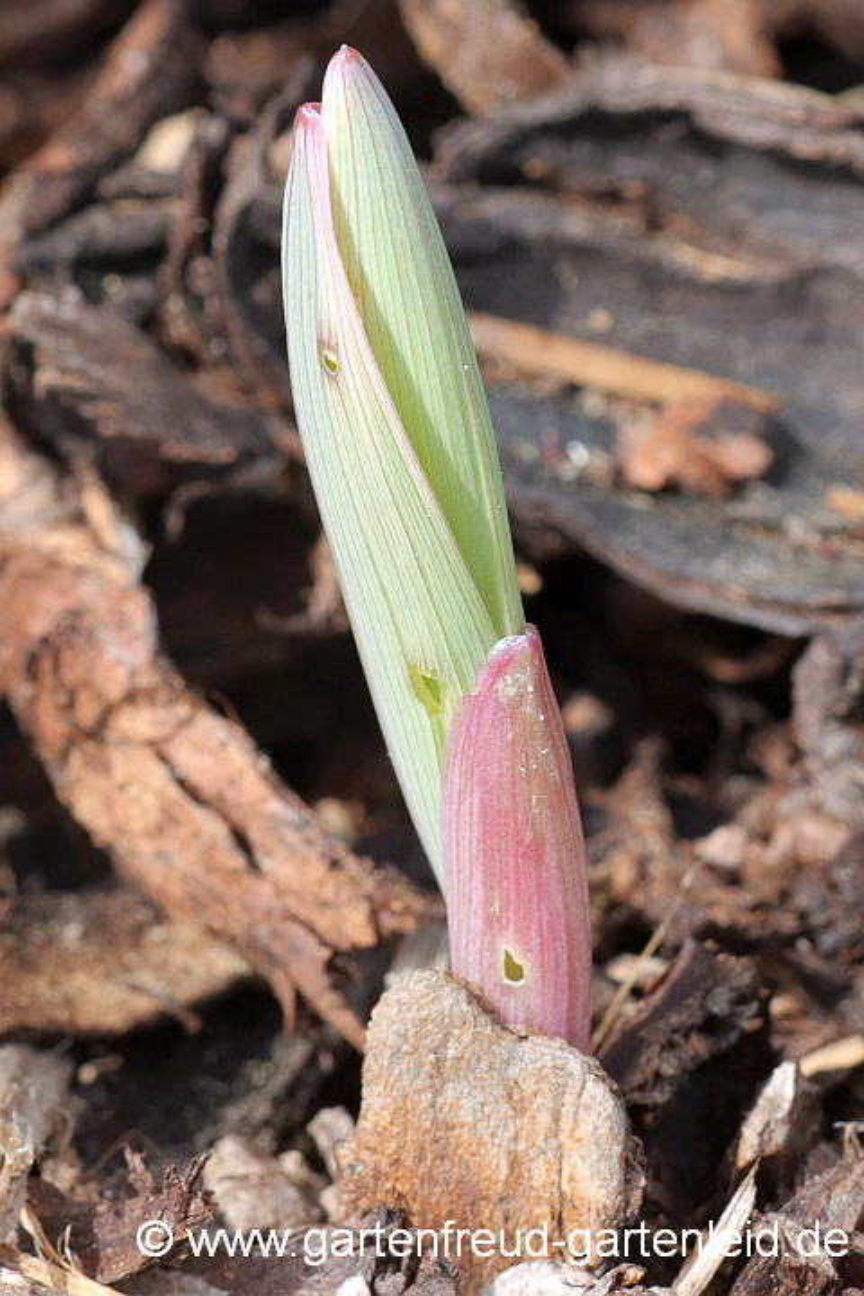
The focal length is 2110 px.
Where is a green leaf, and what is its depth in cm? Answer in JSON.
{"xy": [375, 504], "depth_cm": 13.8}
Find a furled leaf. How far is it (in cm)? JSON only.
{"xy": [420, 323], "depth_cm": 13.6}
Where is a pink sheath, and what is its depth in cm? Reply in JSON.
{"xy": [519, 846], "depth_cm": 14.4}
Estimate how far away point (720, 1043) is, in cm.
15.9
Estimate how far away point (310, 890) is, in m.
0.17
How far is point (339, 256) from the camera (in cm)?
13.4
